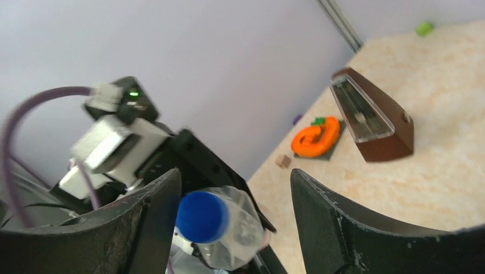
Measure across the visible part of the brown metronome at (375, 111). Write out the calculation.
True span ≈ 10.3 cm
Edges: (347, 126), (396, 102)
Span in the image = sqrt((396 - 347)^2 + (126 - 102)^2) = 55 px
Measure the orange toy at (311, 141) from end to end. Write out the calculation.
True span ≈ 13.9 cm
Edges: (294, 151), (340, 127)
Span in the image = sqrt((340 - 294)^2 + (151 - 127)^2) = 52 px
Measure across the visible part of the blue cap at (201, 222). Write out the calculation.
True span ≈ 2.8 cm
Edges: (198, 242), (208, 192)
Span in the image = sqrt((208 - 198)^2 + (242 - 192)^2) = 51 px
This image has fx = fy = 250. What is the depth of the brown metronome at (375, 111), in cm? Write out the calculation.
Depth = focal length * true span / span in the image = 250 * 10.3 / 55 = 46.8 cm
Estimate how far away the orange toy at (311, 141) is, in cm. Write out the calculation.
Depth = focal length * true span / span in the image = 250 * 13.9 / 52 = 66.8 cm
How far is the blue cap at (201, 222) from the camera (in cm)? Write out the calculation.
Depth = focal length * true span / span in the image = 250 * 2.8 / 51 = 13.7 cm
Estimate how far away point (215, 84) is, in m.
0.79
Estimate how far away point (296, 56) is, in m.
0.85
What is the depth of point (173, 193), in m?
0.13
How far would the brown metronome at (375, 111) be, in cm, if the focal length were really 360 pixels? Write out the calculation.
Depth = focal length * true span / span in the image = 360 * 10.3 / 55 = 67.4 cm
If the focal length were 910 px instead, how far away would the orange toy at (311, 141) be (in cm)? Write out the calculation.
Depth = focal length * true span / span in the image = 910 * 13.9 / 52 = 243.2 cm
